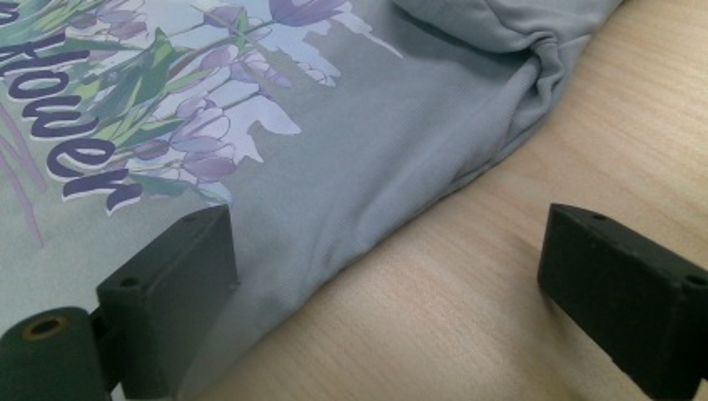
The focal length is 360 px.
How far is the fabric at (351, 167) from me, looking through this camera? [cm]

11.6 cm

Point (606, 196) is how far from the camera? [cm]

11.1 cm

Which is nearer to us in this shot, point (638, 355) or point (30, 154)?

point (638, 355)

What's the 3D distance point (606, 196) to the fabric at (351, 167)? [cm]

8.0 cm

